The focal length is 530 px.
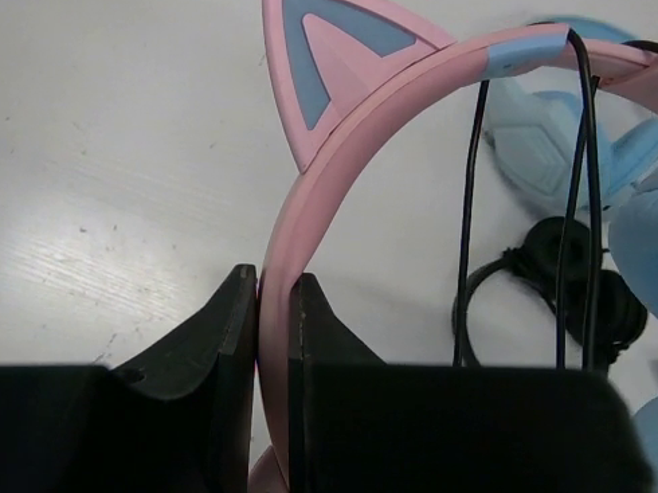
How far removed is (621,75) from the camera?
15.3cm

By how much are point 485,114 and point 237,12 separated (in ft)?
0.872

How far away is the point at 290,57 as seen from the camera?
0.127m

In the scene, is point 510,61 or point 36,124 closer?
point 510,61

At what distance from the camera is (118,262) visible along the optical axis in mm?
426

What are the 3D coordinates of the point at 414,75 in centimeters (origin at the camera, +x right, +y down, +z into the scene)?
(2.1, -4.2, 12.8)

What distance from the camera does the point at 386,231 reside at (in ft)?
1.616

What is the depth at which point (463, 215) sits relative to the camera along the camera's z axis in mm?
513

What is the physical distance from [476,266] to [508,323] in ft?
0.196

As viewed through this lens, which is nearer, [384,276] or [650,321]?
[384,276]

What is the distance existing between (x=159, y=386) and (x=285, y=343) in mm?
60

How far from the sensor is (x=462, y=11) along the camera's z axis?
0.566 metres

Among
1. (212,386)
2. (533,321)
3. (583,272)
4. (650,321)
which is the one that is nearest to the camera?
(212,386)

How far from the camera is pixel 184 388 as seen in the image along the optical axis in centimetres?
6.7

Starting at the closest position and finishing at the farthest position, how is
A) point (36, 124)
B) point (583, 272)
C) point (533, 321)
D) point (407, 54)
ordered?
point (407, 54) < point (36, 124) < point (583, 272) < point (533, 321)

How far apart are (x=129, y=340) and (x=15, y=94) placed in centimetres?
23.2

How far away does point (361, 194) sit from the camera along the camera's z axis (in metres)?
0.493

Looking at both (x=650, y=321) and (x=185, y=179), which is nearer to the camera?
(x=185, y=179)

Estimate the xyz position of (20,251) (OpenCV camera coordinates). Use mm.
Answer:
(-247, 5, 407)

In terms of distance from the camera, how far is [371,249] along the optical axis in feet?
1.593

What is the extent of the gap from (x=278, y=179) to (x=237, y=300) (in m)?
0.366

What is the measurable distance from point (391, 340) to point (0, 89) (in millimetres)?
401

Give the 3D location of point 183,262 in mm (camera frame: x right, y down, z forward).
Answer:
(-123, 13, 439)
